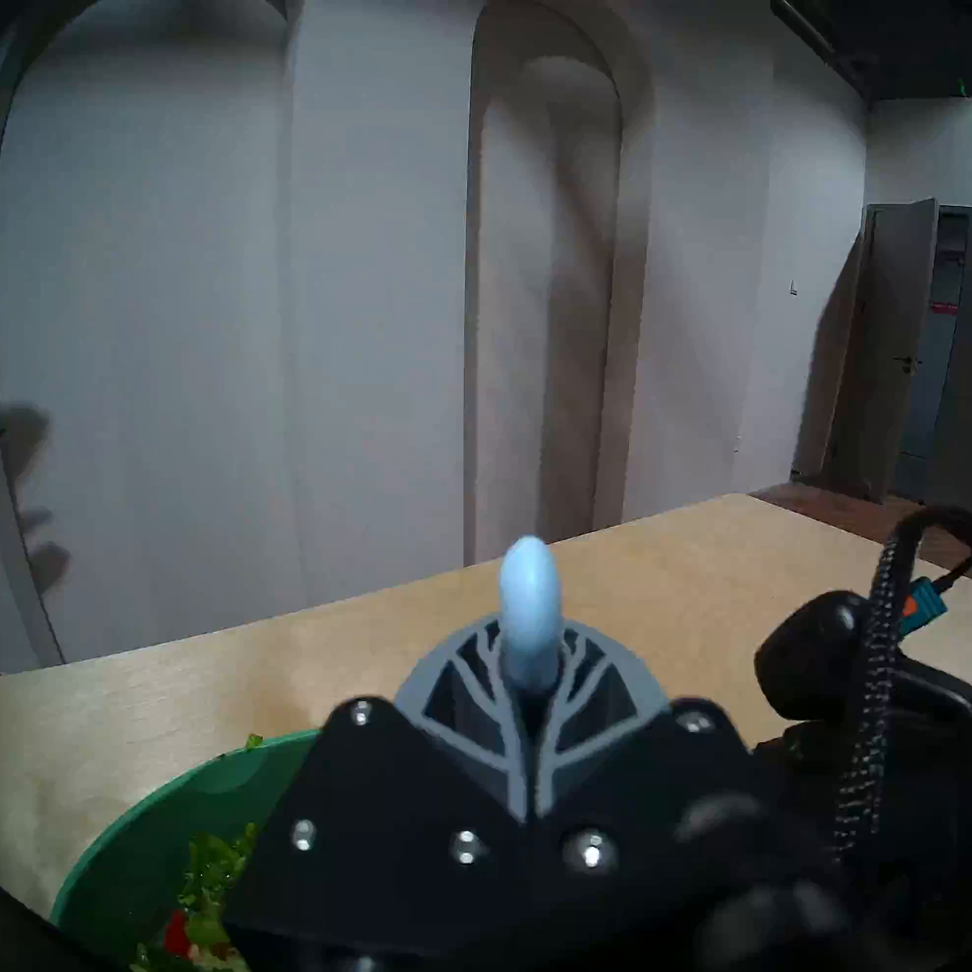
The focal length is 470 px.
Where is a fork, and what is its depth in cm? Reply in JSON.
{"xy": [528, 604], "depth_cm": 9.7}
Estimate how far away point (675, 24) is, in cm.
159.6
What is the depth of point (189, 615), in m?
1.35
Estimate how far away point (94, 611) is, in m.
1.18
